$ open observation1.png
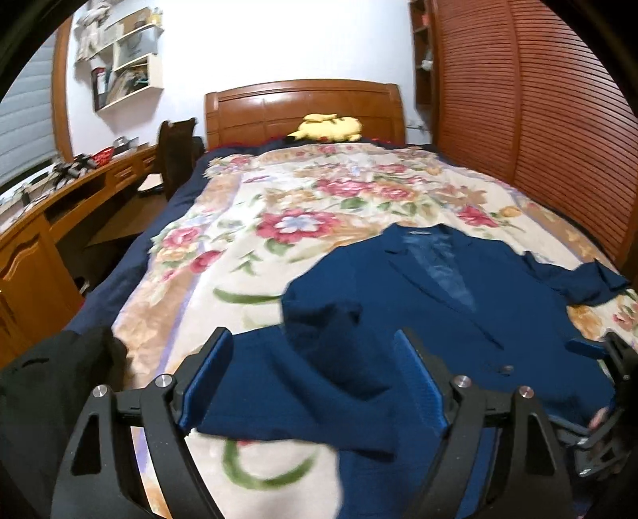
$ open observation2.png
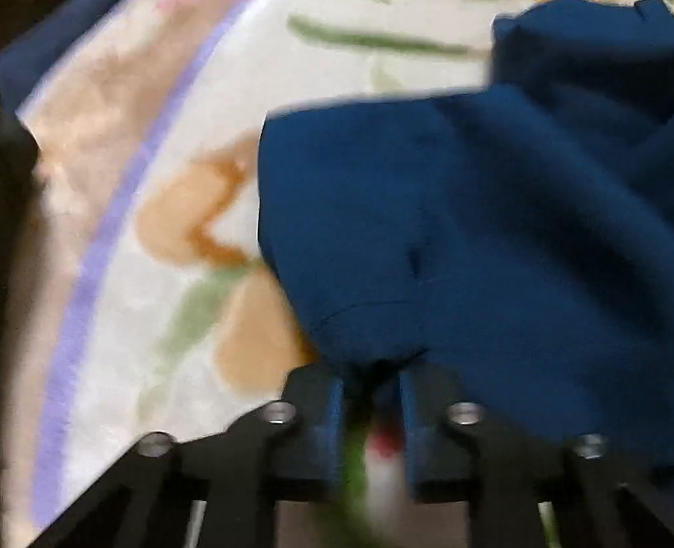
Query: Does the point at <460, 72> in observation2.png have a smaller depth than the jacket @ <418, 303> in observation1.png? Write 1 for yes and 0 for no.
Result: 1
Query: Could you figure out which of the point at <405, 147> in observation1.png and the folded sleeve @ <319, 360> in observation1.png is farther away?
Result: the point at <405, 147> in observation1.png
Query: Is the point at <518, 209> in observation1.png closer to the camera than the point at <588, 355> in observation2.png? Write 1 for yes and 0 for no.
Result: 0
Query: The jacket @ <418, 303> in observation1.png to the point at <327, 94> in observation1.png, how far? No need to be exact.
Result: about 156 cm
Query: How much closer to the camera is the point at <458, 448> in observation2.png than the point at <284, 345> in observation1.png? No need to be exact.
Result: 19 cm
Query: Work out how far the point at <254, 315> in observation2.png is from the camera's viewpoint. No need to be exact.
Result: about 12 cm
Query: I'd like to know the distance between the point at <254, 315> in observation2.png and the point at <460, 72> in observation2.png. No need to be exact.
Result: about 15 cm
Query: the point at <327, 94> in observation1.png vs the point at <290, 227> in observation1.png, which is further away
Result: the point at <327, 94> in observation1.png
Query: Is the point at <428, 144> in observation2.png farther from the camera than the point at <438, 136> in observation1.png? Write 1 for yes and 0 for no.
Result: 0
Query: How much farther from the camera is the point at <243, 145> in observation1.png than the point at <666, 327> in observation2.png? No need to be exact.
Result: 117 cm
